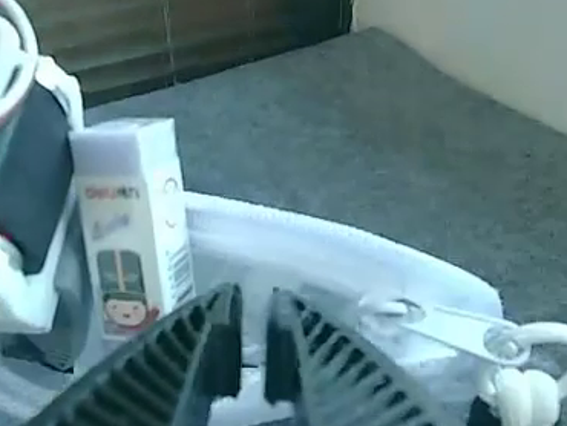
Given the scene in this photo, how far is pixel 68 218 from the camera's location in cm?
14.9

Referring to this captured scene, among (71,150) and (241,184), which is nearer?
(71,150)

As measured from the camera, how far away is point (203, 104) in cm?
57.1

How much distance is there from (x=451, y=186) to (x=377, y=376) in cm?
38.0

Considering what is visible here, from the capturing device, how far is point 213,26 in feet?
2.142

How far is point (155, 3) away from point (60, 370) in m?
0.506

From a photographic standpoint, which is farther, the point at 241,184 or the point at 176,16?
the point at 176,16

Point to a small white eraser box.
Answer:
[132, 245]

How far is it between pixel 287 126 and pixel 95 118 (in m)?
0.157

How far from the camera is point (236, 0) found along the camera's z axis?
65.0 centimetres

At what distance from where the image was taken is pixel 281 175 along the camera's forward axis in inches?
19.08

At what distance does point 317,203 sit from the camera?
1.496 feet

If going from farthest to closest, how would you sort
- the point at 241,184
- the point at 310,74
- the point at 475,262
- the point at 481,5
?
the point at 310,74 > the point at 481,5 > the point at 241,184 > the point at 475,262

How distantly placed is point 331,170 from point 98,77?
0.876 feet

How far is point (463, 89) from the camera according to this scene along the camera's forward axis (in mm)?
572

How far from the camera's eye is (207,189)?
1.554 ft

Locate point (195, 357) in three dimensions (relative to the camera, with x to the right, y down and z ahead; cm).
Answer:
(-1.4, 2.2, 10.9)

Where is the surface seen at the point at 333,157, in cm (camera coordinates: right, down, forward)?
(3.6, -4.1, 50.0)
